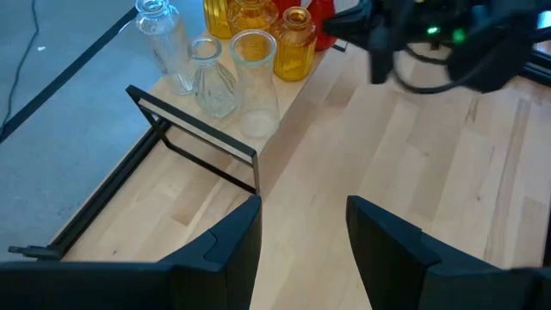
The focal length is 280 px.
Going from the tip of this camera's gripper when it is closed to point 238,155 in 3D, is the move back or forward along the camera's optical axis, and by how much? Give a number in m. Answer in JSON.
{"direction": "forward", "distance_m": 0.251}

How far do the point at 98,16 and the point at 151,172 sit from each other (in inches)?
72.80

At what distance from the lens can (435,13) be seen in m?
0.308

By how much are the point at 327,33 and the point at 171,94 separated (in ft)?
0.789

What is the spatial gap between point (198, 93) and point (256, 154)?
0.109 metres

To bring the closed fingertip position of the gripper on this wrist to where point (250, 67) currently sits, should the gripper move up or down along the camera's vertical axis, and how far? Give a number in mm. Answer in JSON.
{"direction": "up", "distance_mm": 118}

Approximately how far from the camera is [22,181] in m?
1.326

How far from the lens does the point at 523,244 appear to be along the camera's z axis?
0.485m

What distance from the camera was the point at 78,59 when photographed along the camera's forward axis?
164.0 cm

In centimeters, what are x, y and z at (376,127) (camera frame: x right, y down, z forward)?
(20.2, -6.3, 57.0)

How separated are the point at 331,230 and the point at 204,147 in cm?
28.0

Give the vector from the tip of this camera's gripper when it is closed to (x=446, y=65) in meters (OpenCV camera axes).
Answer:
(0.157, -0.110, 0.164)

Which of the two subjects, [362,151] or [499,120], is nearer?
[362,151]

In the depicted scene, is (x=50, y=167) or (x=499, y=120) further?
(x=50, y=167)

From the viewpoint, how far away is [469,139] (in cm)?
56.7

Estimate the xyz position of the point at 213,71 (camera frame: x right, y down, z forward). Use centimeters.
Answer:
(-7.6, -10.1, 32.4)

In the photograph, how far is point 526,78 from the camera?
0.638 meters

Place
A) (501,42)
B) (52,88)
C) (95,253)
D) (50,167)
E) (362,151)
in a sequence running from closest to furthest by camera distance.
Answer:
(501,42) < (95,253) < (362,151) < (50,167) < (52,88)

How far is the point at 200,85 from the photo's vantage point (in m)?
0.344

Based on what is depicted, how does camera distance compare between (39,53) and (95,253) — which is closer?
(95,253)

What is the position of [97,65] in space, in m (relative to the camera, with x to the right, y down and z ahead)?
(-1.065, -0.544, 1.630)

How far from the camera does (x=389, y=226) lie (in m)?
0.078

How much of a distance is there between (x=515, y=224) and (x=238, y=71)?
0.554m

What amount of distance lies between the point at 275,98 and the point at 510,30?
24.4 centimetres

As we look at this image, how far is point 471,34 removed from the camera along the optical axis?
25.2 centimetres

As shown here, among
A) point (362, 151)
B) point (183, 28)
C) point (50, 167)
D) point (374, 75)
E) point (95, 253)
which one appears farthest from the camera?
point (50, 167)

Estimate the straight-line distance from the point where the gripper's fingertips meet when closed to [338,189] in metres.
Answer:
0.419
